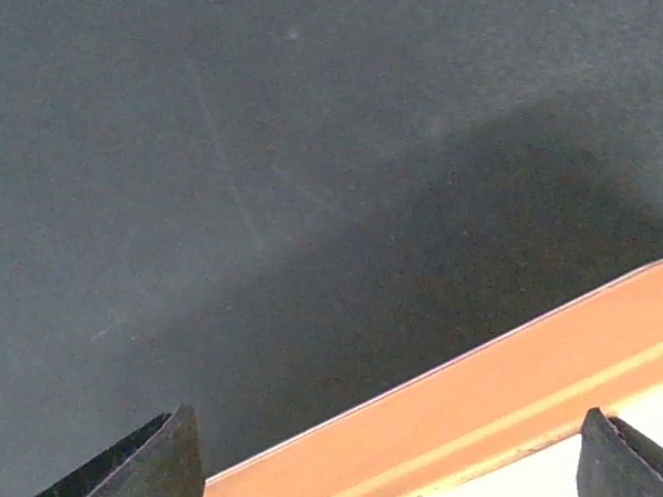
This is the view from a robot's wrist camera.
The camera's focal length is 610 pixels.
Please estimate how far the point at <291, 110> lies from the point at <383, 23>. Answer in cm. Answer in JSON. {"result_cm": 3.1}
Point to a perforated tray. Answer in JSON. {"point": null}
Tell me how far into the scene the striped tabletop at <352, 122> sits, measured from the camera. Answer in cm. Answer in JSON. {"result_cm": null}
